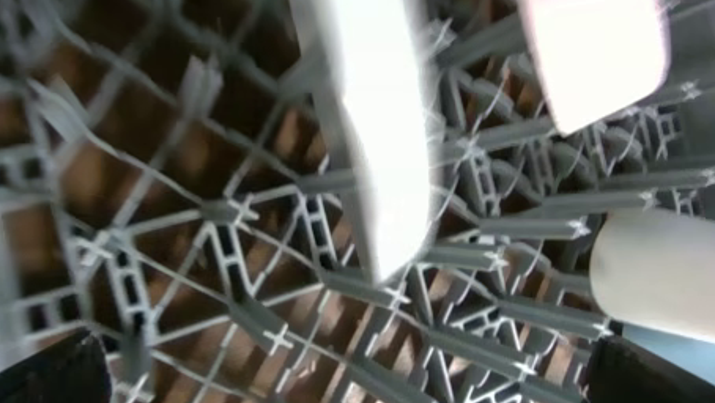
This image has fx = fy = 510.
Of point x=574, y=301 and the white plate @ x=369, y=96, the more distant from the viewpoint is point x=574, y=301.
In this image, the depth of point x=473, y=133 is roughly 13.3 inches.
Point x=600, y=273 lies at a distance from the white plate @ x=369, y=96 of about 9.4 inches.
